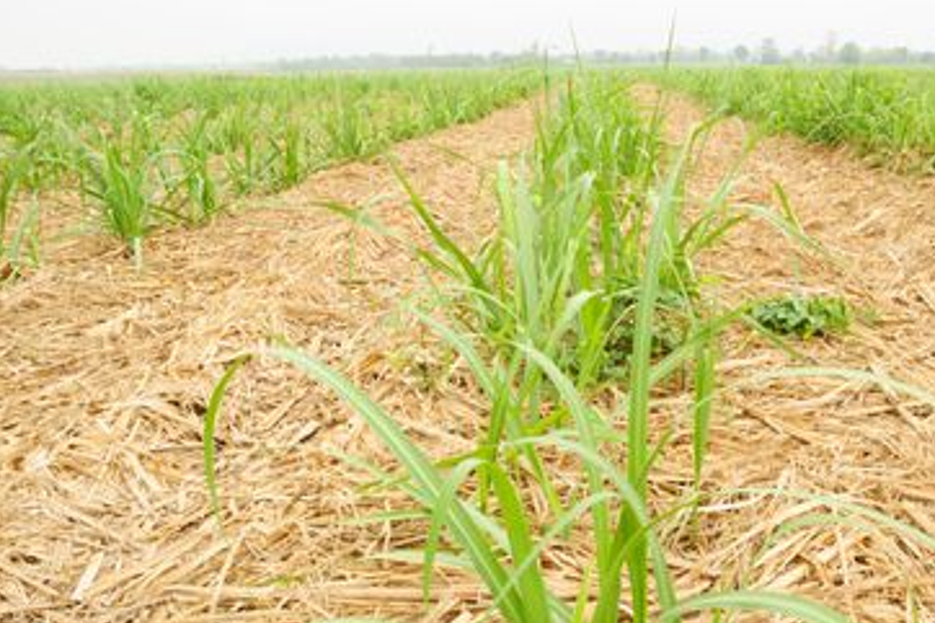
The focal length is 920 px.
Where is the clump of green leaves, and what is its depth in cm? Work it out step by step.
Position in the image: (801, 316)
Edge pixels: (750, 314), (851, 316)
Size in the image = sqrt((851 - 750)^2 + (316 - 314)^2) = 101 px
Real size ≈ 28.0 cm
Depth = focal length * real size / size in the image = 920 * 28.0 / 101 = 255.0 cm
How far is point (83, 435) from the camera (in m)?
2.423
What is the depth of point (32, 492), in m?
2.373
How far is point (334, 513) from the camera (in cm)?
234.7
